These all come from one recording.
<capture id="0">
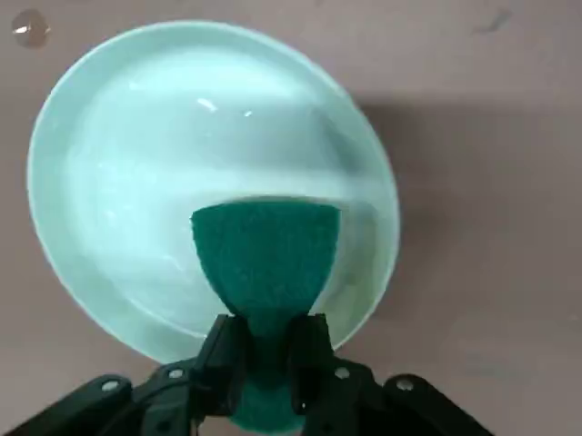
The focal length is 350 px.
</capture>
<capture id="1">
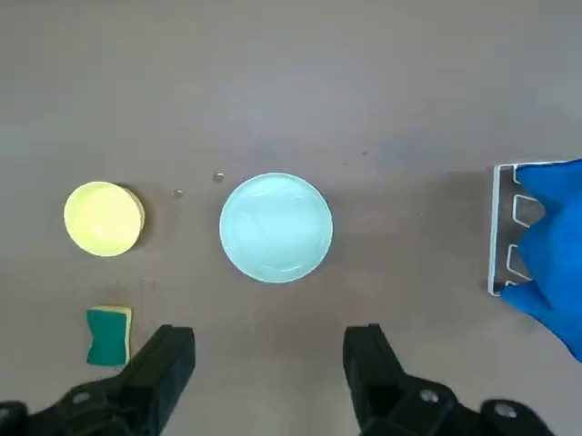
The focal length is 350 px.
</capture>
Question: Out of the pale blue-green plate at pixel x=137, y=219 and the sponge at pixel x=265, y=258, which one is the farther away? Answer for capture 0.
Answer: Of the pair the pale blue-green plate at pixel x=137, y=219 and the sponge at pixel x=265, y=258, the one farther out is the pale blue-green plate.

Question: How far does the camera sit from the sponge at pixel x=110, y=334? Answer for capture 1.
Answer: The sponge at pixel x=110, y=334 is at a depth of 0.616 m.

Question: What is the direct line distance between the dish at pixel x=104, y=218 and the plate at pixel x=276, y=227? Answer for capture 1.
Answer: As the crow flies, the dish at pixel x=104, y=218 to the plate at pixel x=276, y=227 is 0.285 m.

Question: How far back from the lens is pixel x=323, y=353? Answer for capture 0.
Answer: The camera sees pixel x=323, y=353 at a depth of 0.112 m.

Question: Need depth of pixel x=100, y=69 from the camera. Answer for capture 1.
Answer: Pixel x=100, y=69 appears at a camera distance of 0.545 m.

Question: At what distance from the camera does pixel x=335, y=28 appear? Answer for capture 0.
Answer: Pixel x=335, y=28 sits 0.149 m from the camera.

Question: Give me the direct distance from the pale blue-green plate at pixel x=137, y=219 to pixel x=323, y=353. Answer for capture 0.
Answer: Measured point to point, the pale blue-green plate at pixel x=137, y=219 and pixel x=323, y=353 are 0.132 m apart.

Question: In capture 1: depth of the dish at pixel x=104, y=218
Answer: The camera's distance to the dish at pixel x=104, y=218 comes out to 0.583 m.

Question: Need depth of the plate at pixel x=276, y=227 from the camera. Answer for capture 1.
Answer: The plate at pixel x=276, y=227 appears at a camera distance of 0.591 m.

